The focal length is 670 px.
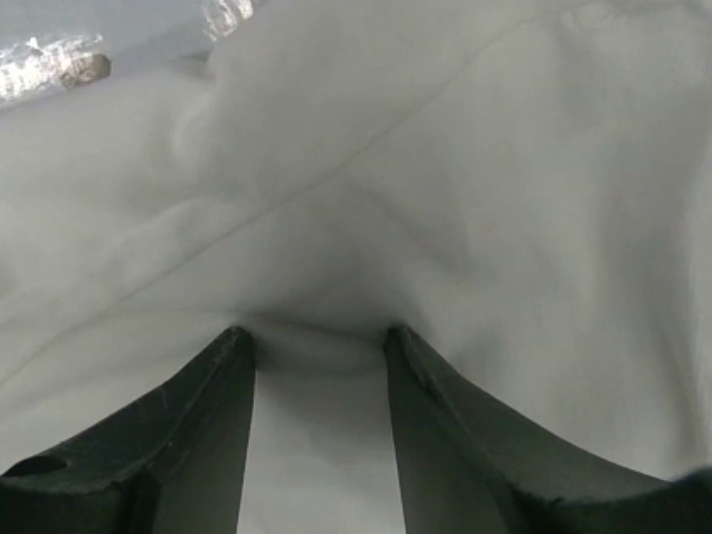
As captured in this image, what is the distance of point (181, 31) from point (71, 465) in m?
0.09

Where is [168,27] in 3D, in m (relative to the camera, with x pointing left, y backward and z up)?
(0.036, -0.127, 0.046)

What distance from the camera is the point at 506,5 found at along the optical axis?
12.5cm

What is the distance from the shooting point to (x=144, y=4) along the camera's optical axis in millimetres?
125

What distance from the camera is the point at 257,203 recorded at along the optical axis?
135 mm

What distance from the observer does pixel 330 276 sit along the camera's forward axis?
0.460 ft

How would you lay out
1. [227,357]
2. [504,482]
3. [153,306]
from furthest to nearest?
[153,306]
[227,357]
[504,482]

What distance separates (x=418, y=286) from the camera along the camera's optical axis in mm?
141

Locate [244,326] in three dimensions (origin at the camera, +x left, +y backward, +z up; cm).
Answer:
(2.4, -14.3, -1.3)

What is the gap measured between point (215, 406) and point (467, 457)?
40 millimetres

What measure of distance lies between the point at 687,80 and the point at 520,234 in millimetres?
43

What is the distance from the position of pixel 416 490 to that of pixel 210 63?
3.42 inches

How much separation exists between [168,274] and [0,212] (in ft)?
0.12

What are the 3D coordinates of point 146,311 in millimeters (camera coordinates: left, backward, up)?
(45, -142, -10)

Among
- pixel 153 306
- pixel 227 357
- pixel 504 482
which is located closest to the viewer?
pixel 504 482

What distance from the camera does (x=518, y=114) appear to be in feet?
0.43

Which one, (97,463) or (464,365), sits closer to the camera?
(97,463)

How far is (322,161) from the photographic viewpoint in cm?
13.2

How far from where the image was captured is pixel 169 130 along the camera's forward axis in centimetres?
12.8

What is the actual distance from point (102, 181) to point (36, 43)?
0.097ft

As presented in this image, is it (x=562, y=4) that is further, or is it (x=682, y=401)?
(x=682, y=401)

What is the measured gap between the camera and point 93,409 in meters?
0.15
